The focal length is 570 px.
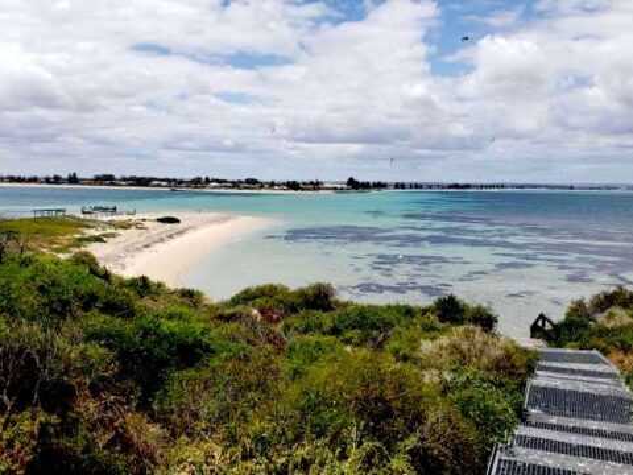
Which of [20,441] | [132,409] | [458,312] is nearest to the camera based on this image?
[20,441]

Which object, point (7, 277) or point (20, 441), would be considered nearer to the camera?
point (20, 441)

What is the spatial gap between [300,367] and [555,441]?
5062 mm

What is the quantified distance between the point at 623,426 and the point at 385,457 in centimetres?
532

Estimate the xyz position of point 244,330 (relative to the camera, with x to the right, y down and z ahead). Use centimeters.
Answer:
(-230, 298, 1831)

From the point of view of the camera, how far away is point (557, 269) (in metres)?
44.9

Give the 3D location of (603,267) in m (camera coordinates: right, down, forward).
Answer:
(23.29, 2.42, 46.55)

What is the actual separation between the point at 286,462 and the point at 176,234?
206 ft

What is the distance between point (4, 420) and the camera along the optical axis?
25.9 ft

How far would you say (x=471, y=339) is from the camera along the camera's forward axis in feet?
54.2

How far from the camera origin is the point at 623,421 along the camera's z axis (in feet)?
36.9

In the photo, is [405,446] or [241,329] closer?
[405,446]

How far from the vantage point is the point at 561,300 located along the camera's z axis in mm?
33437

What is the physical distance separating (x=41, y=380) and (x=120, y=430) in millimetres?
1520

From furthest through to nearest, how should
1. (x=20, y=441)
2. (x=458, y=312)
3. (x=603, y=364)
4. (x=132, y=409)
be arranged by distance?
(x=458, y=312)
(x=603, y=364)
(x=132, y=409)
(x=20, y=441)

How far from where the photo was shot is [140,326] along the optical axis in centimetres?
1461

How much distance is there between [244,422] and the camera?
27.8 ft

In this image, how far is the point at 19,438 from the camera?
7791 millimetres

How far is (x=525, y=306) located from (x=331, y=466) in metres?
27.8

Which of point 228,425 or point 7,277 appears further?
point 7,277

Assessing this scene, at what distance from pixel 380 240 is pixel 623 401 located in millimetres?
52513

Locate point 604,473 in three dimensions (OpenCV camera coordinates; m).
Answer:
(4.08, 3.34, 8.13)

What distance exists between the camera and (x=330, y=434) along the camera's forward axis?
747 cm
